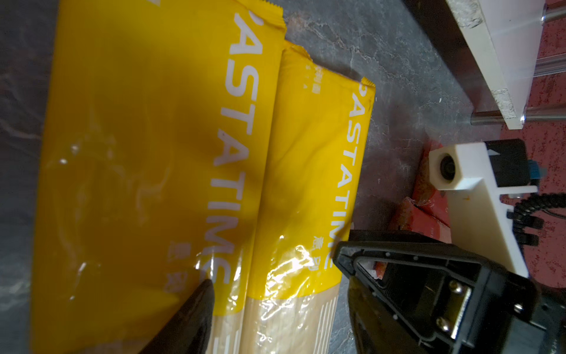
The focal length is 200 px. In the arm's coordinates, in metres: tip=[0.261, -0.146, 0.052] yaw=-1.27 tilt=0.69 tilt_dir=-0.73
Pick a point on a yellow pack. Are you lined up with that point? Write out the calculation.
Yellow pack: pixel (164, 76)
Going straight down, the gripper lands at: (253, 265)
Error right in the image ≈ -0.040 m
Error up in the image ≈ 0.088 m
Image right, in the arm's axes = (cos(yaw), sin(yaw)) = (cos(-1.27), sin(-1.27)) = (0.296, -0.955)
Image up, in the arm's axes = (-sin(yaw), cos(yaw)) = (0.955, 0.296)
Move = error right · image right + error up · image up = -0.040 · (0.296, -0.955) + 0.088 · (0.955, 0.296) = (0.072, 0.064) m
New position = tip + move = (0.261, -0.146) + (0.072, 0.064) = (0.333, -0.082) m
Length of the move = √(0.072² + 0.064²) = 0.096 m
Lined up (within 0.02 m)? 0.096 ≥ 0.02, so no
